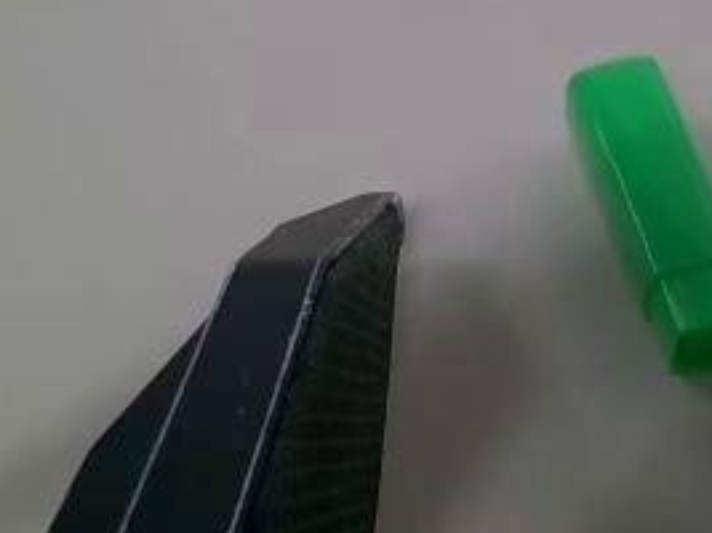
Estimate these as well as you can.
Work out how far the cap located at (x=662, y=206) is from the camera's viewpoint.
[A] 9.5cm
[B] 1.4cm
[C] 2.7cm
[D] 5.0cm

[A]

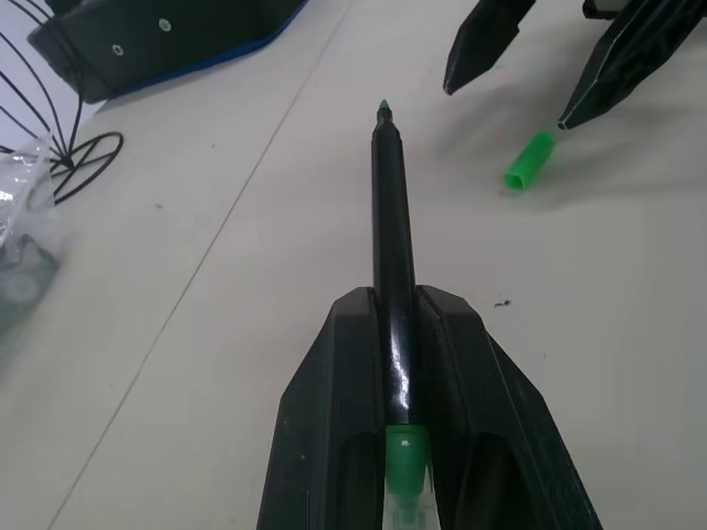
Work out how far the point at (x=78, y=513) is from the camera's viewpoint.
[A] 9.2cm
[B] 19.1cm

[B]

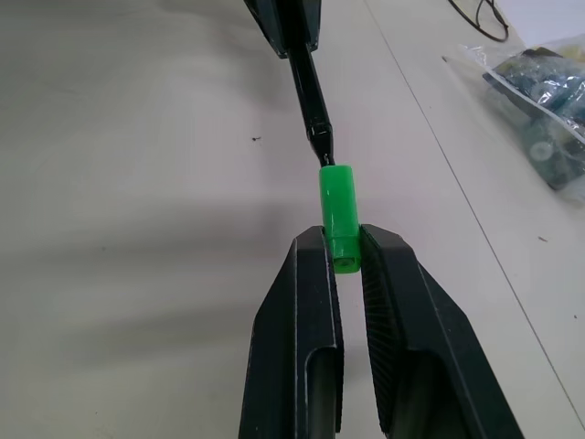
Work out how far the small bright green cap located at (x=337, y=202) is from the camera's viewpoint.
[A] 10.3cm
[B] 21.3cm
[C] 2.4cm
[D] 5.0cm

[A]

